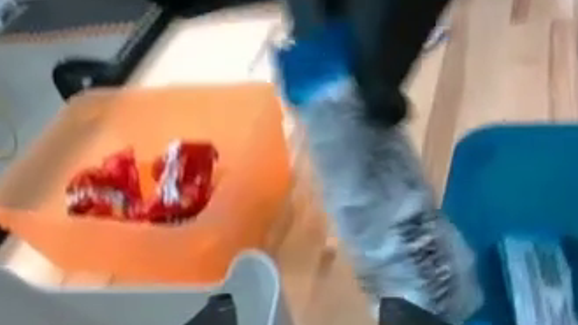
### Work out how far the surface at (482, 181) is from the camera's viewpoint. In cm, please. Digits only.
28.3

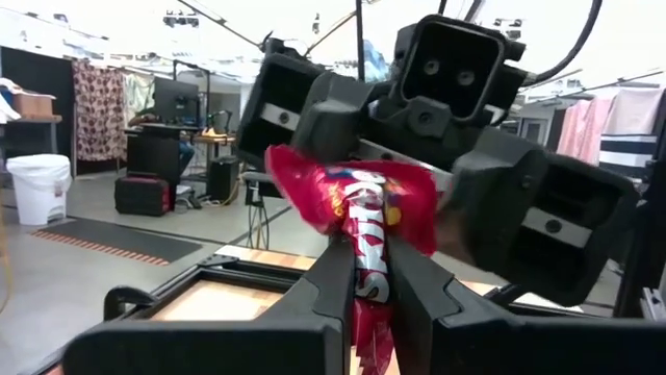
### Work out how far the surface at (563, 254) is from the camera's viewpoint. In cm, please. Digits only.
15.7

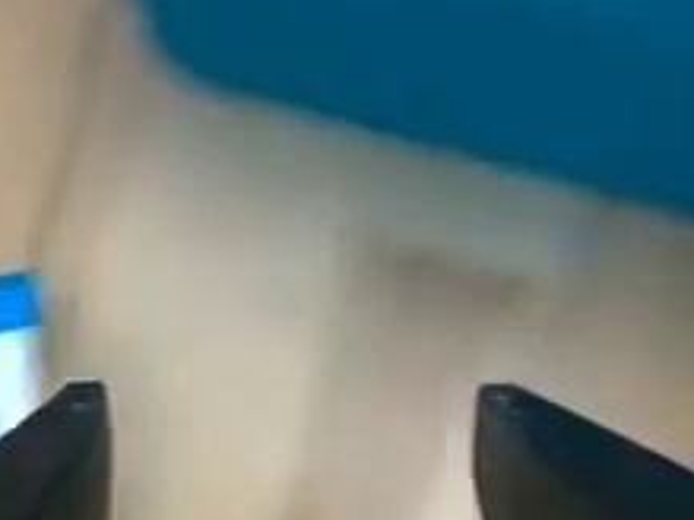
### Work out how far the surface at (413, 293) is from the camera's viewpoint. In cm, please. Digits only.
19.6

